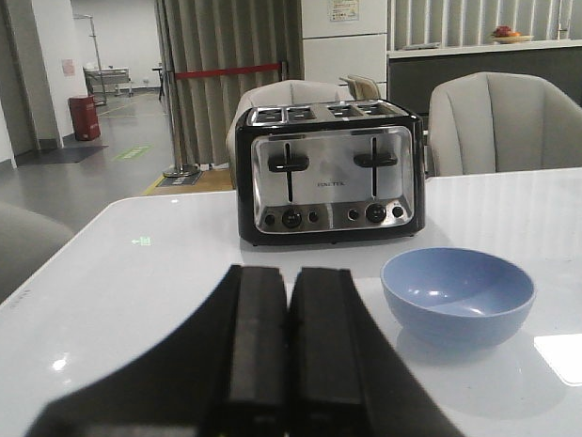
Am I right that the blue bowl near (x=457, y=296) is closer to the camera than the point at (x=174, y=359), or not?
No

